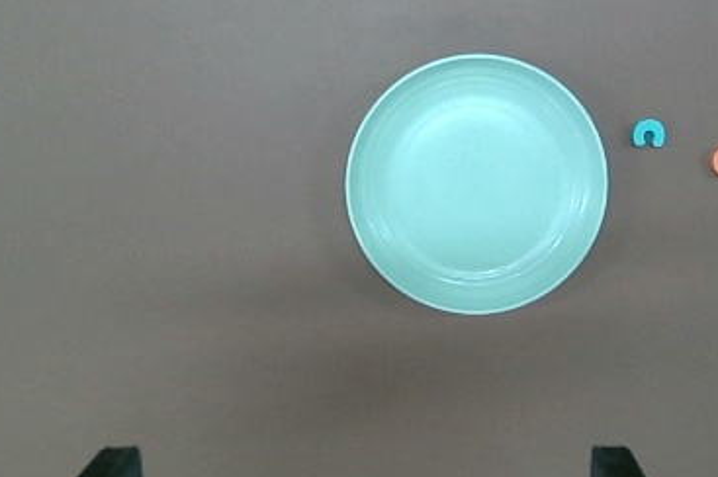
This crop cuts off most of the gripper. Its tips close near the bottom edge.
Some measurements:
Getting the fingertips onto the round pale mint-green plate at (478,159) requires moving 57 mm right, 38 mm up and 431 mm forward.
